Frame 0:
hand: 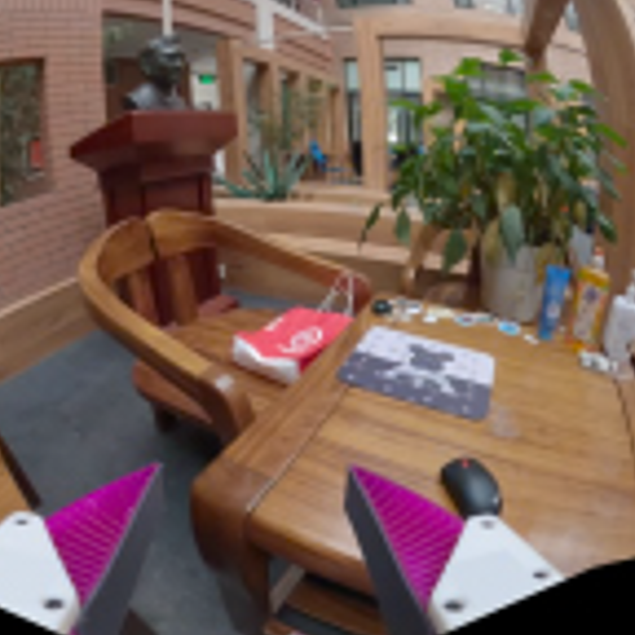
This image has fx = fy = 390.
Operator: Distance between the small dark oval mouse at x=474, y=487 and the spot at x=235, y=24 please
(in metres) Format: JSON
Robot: {"answer_m": 6.32}
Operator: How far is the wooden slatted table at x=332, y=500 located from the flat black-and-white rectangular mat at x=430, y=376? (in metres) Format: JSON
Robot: {"answer_m": 0.30}
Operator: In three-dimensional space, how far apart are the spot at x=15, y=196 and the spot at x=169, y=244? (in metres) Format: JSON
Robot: {"answer_m": 1.19}
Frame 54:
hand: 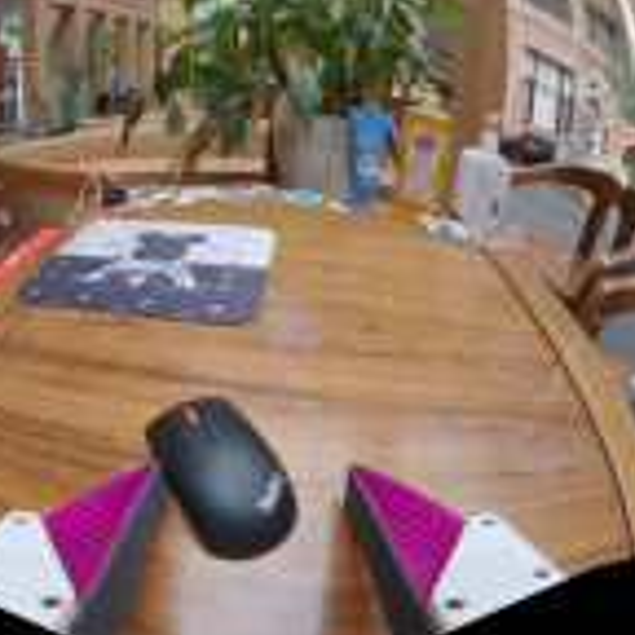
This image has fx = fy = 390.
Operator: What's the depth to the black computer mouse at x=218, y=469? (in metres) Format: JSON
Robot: {"answer_m": 0.17}
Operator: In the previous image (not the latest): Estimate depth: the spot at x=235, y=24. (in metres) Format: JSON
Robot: {"answer_m": 4.48}
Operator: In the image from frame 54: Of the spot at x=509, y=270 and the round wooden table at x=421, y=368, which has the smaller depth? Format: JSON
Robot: {"answer": "round wooden table at x=421, y=368"}
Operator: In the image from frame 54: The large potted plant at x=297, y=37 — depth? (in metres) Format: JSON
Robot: {"answer_m": 0.78}
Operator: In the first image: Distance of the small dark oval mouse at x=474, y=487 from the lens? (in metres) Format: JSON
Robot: {"answer_m": 0.38}
